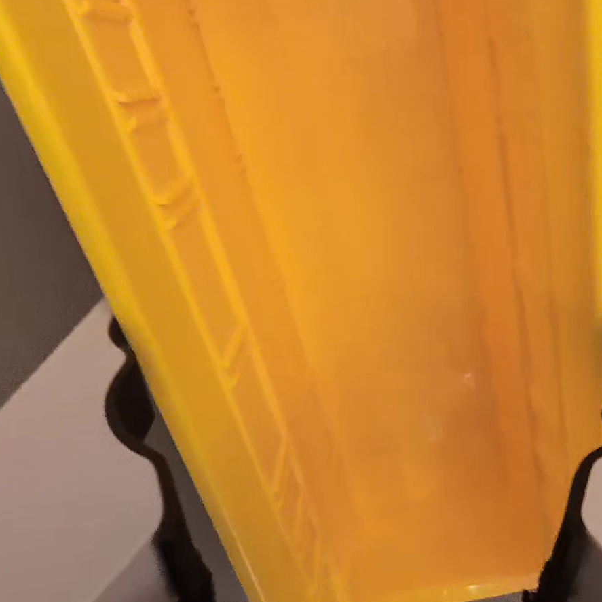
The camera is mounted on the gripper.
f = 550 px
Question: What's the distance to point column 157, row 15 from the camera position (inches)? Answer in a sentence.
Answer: The depth is 6.3 in.

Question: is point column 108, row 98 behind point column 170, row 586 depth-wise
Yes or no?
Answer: Yes.

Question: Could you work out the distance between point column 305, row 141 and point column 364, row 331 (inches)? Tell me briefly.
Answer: 3.2 in or so.

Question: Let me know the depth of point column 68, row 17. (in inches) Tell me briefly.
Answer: About 4.8 in.

